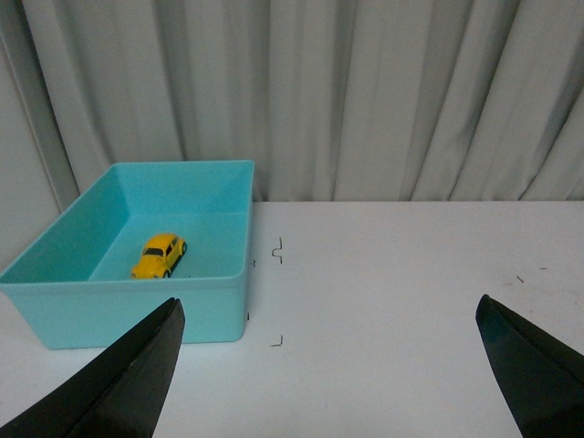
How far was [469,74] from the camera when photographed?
54.6cm

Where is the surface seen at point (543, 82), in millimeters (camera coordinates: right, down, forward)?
(384, -216, 550)

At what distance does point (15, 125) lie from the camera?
510mm

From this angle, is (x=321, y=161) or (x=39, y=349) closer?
(x=39, y=349)

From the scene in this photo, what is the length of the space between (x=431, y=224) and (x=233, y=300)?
42.5 cm

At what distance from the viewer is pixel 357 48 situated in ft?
1.70

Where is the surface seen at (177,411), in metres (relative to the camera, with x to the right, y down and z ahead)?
(-0.109, 0.178, 0.344)

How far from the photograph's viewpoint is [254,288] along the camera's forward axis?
19.26 inches

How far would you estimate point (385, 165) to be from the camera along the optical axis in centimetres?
62.2

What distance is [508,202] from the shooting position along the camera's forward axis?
71.8 cm

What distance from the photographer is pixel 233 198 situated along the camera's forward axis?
0.62 metres

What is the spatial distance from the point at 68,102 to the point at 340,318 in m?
0.50

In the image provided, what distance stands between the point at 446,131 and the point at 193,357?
0.51 meters

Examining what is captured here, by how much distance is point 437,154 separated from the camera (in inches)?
24.30

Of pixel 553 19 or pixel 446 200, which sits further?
pixel 446 200

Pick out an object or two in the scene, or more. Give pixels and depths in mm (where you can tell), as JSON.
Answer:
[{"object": "teal bin", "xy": [233, 274]}, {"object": "yellow beetle toy", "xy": [159, 255], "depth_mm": 469}]

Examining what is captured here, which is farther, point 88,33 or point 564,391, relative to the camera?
point 88,33

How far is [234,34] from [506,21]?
395mm
